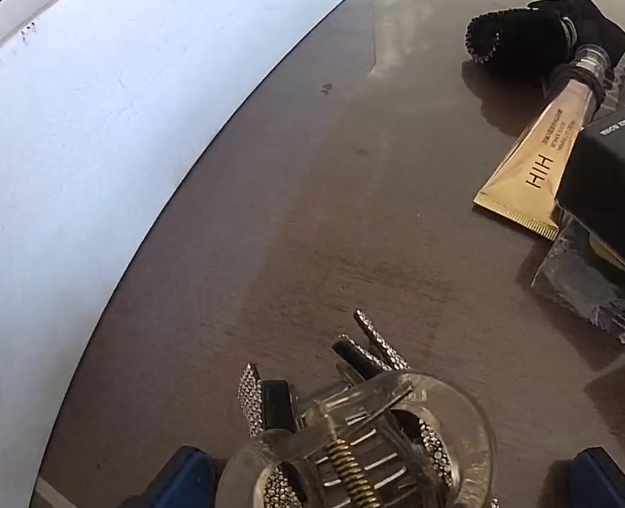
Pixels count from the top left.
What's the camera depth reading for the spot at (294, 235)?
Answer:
Roughly 15.5 centimetres.
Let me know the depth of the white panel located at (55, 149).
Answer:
Roughly 11.3 centimetres.
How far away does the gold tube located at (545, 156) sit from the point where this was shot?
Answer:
Depth: 14.8 centimetres.
